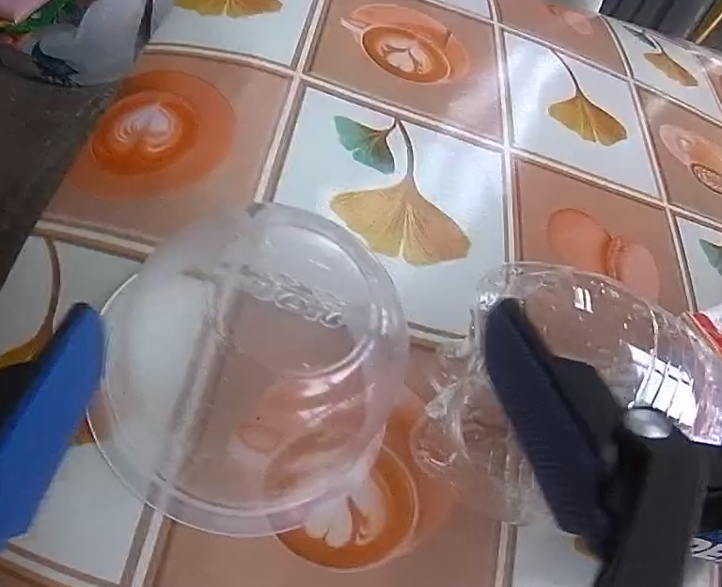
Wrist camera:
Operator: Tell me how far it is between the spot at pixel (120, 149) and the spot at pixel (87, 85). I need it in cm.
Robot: approximately 73.8 cm
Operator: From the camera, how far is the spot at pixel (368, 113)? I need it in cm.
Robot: approximately 22.7 cm
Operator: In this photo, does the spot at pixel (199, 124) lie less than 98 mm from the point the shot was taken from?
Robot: no
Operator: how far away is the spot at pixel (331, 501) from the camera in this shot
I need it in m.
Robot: approximately 0.150 m
